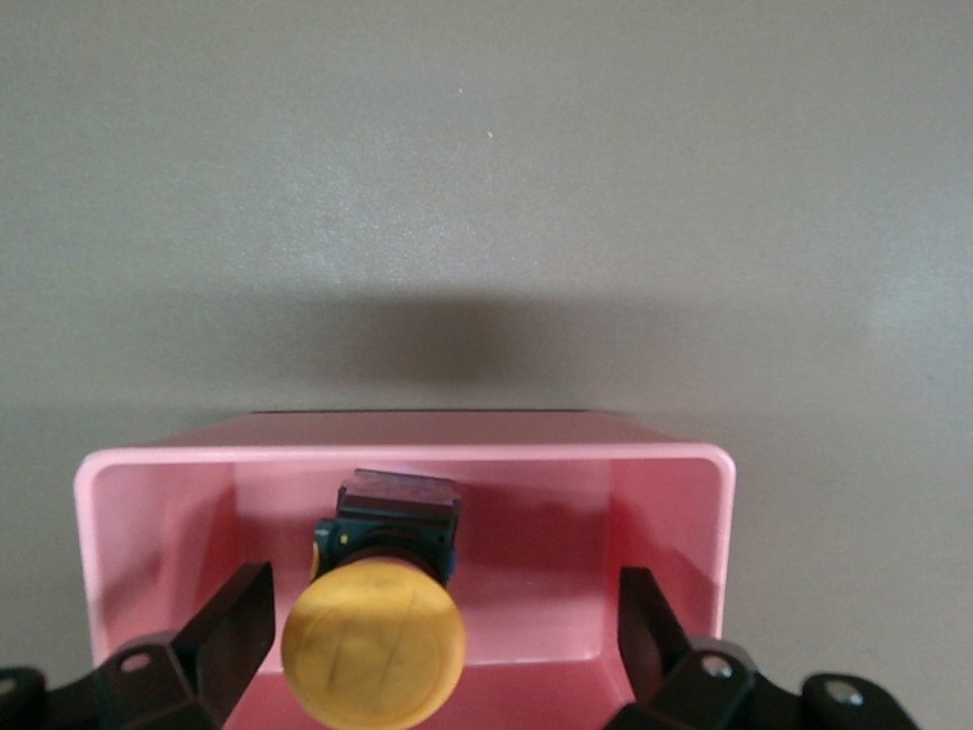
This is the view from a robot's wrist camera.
left/right distance from the fingertips to the yellow button
(Unit: millimeters) Format: JSON Use signs: + is left.
Answer:
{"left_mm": 14}
